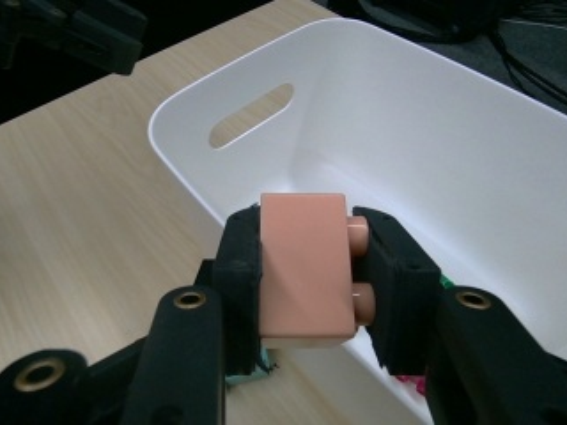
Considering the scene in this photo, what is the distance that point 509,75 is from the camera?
155.5cm

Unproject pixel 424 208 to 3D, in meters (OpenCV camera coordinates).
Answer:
(0.122, -0.004, 0.336)

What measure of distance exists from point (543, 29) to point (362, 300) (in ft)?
7.147

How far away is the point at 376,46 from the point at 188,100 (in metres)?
0.142

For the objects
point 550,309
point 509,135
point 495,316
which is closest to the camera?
point 495,316

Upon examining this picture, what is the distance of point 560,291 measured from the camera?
0.259 metres

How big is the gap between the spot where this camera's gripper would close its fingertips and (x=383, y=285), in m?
0.037

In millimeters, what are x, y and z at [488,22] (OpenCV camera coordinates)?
(881, -822, 1669)

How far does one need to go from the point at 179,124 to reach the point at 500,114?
20.2 cm

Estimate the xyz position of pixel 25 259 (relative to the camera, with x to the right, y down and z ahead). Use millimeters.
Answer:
(-232, 42, 338)

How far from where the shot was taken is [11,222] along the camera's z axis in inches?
14.25

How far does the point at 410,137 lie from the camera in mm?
306

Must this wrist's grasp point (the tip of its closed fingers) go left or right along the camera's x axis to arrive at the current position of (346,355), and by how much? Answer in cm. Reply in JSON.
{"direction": "right", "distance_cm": 1.9}

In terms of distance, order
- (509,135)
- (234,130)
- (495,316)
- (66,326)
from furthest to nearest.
(234,130) → (66,326) → (509,135) → (495,316)

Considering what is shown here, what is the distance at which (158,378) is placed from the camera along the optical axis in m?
0.050

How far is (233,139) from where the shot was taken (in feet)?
1.383

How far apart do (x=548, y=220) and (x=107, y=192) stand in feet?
1.224

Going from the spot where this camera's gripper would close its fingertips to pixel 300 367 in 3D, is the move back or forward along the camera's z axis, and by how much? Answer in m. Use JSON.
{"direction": "forward", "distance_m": 0.161}

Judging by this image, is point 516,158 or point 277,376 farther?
point 277,376

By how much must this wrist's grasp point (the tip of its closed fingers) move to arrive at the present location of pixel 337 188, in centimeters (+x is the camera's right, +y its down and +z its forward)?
(4.5, -2.9, 25.7)

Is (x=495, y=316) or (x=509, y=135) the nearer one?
(x=495, y=316)

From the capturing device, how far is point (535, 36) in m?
1.710

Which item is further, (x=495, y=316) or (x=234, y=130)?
(x=234, y=130)

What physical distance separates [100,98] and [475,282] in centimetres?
45.5

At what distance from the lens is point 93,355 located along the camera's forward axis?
0.947 feet

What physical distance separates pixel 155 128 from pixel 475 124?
0.676ft

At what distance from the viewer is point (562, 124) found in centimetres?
21.8
